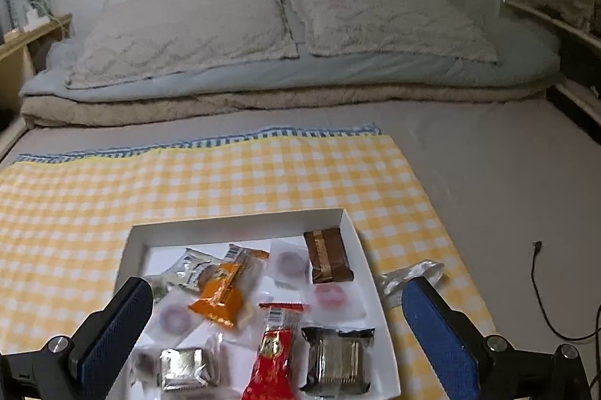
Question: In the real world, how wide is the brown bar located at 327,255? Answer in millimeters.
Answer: 50 millimeters

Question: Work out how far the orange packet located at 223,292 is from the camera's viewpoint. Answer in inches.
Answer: 13.5 inches

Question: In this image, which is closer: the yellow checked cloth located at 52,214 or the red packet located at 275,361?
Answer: The red packet

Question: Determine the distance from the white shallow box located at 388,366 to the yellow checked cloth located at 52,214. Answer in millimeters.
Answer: 627 millimeters

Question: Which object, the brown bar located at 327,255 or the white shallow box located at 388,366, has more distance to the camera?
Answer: The brown bar

